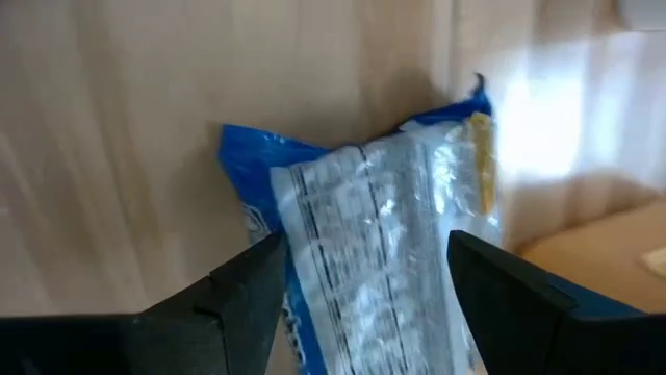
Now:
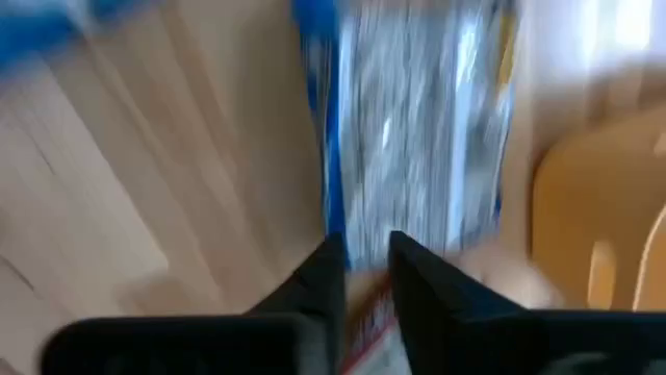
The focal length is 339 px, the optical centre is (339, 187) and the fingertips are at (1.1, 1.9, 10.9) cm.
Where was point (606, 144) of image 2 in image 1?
[584, 248]
